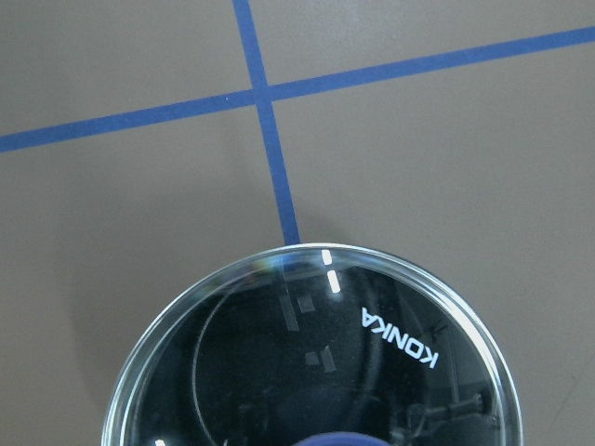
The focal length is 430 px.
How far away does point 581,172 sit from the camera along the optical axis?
289mm

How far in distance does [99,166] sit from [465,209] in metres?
0.23

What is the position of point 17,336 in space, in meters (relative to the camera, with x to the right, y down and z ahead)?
(-0.172, 0.069, 0.264)

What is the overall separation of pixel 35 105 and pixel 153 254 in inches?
4.62

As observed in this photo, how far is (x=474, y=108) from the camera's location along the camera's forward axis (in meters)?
0.28

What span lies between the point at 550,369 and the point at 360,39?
0.824 ft

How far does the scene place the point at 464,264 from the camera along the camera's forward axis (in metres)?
0.28

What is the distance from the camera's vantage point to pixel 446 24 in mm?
284

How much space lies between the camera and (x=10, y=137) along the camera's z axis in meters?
0.27

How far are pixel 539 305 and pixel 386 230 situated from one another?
0.11m

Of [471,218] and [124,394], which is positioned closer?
[124,394]

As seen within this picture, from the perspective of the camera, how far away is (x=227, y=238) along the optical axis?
0.895 ft

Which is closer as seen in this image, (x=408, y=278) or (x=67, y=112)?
(x=408, y=278)

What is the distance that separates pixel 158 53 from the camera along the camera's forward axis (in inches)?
10.69

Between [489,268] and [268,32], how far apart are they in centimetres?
21.0

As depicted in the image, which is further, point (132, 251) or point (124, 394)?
point (132, 251)

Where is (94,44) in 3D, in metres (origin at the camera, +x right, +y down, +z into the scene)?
(-0.127, -0.113, 0.269)

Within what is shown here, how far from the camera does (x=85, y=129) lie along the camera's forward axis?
0.27 metres

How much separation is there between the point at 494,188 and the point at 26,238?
299 millimetres

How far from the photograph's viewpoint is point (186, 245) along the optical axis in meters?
0.27

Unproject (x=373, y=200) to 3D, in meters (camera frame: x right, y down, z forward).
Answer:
(0.049, -0.016, 0.279)
